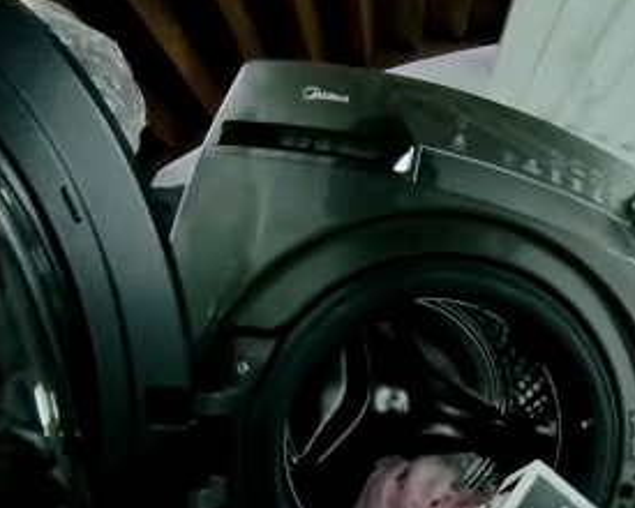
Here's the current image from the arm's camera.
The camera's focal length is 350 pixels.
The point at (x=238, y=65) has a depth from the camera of 1672 mm.
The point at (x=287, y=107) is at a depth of 361 mm.
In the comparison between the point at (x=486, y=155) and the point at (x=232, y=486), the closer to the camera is the point at (x=232, y=486).
